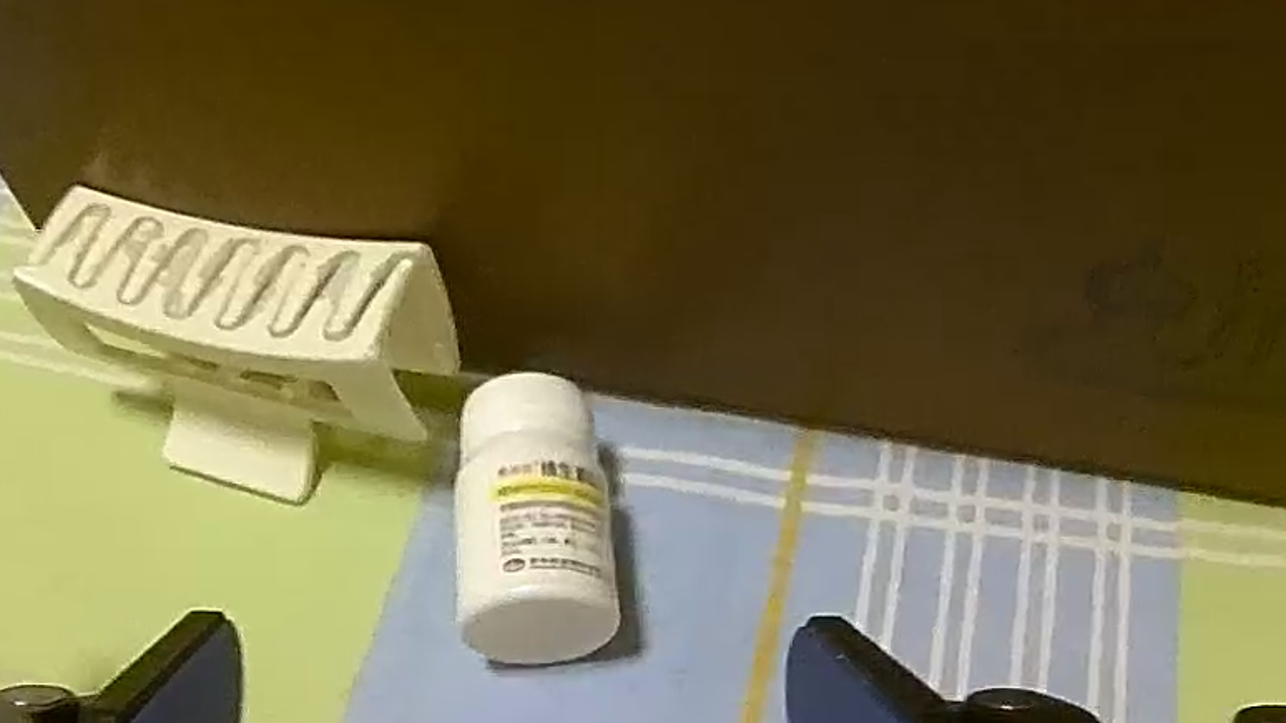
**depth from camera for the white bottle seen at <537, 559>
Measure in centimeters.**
20.1 cm.

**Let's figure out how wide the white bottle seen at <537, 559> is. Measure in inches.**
1.0 in.

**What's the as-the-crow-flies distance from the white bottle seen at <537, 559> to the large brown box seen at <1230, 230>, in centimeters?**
12.0 cm.

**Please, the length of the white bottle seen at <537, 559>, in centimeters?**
5.1 cm.

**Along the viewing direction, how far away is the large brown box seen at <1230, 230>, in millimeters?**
155 mm.

